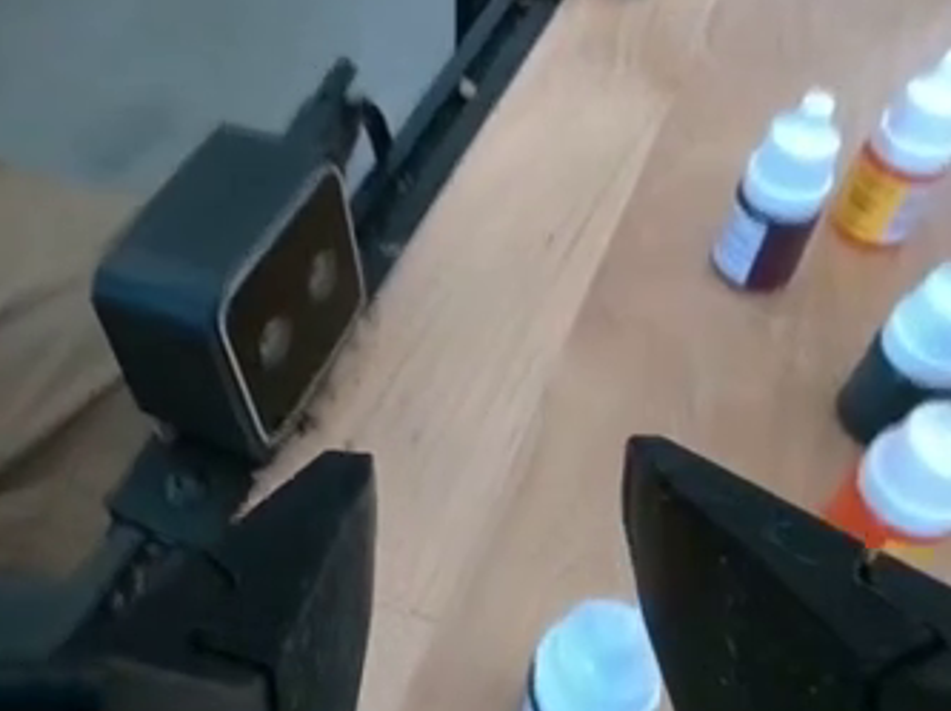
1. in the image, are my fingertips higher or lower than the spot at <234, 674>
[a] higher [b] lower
[a]
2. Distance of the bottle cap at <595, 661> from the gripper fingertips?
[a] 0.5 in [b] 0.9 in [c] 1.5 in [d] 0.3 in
[c]
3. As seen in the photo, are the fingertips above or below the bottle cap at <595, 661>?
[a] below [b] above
[b]
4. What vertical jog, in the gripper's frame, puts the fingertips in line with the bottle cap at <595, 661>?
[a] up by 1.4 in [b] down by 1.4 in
[b]
